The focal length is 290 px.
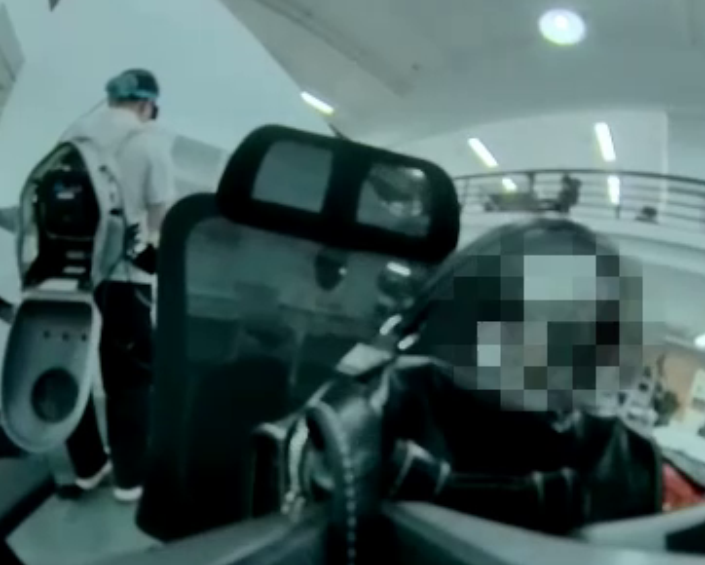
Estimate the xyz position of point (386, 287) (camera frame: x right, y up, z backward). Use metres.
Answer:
(0.053, -0.007, -0.461)

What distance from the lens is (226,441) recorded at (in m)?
0.34

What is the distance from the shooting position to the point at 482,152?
4.86 m

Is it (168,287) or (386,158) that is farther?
(386,158)

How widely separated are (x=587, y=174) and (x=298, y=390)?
483.9 centimetres

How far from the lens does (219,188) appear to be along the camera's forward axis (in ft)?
1.32

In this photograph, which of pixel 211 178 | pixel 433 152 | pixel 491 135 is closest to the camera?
pixel 211 178

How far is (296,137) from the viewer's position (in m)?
0.44

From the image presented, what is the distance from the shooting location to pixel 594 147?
137.82 inches

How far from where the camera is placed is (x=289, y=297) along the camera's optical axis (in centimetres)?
41.8

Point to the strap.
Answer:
(345, 447)

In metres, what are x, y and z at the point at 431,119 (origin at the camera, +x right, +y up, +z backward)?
(1.454, 3.163, -5.451)

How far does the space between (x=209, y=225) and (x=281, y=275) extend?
0.424ft

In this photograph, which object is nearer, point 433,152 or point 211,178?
point 211,178

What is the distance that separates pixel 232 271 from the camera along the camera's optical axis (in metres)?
0.41

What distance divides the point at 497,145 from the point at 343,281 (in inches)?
213.48

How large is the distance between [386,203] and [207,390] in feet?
1.25

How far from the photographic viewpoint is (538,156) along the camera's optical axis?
13.379 ft
